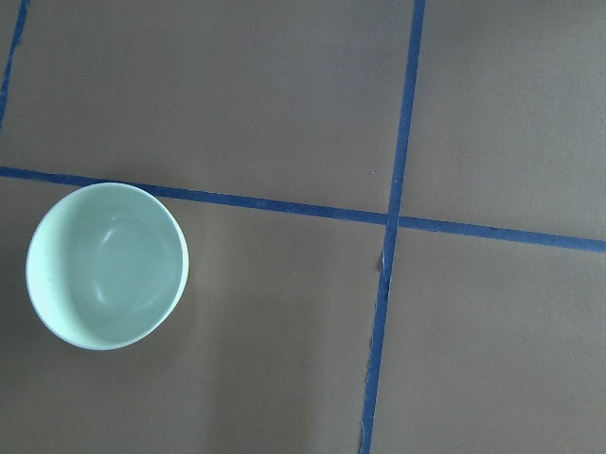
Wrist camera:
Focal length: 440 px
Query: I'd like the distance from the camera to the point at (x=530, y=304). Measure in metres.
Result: 0.377 meters
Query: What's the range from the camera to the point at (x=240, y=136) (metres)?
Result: 0.415 meters
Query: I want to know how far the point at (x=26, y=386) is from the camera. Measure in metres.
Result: 0.410 meters
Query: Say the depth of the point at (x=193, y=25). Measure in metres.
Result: 0.431 meters
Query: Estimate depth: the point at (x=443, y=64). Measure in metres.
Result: 0.404 meters
